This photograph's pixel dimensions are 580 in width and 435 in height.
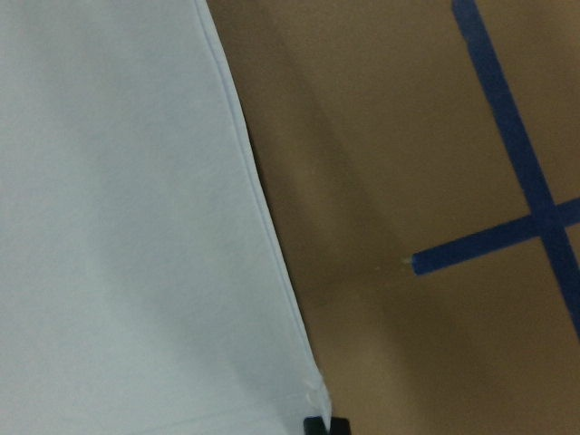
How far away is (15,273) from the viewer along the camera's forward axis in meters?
0.222

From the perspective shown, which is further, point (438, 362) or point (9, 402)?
point (9, 402)

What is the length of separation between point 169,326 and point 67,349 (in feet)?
0.192

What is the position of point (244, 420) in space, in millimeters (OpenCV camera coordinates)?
(-22, 97, 198)

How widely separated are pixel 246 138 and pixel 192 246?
0.059 meters

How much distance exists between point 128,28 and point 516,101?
0.187 metres

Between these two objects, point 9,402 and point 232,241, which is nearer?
point 232,241

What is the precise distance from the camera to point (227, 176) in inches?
7.93

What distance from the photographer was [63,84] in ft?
0.711

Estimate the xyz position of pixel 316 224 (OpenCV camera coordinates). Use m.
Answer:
(0.012, 0.004, 0.196)

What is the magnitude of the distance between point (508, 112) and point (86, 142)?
0.202 metres

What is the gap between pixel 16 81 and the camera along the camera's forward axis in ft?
0.727

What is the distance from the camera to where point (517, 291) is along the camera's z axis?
181mm

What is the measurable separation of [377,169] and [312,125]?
0.037 m

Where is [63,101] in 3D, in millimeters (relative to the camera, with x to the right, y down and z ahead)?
(-118, -59, 217)

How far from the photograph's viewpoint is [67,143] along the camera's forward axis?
8.52 inches

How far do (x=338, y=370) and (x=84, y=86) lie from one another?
0.189 m

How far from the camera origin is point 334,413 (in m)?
0.194

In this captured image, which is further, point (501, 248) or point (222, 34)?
point (222, 34)

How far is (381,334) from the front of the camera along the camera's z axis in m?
0.191

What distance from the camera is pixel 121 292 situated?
211mm
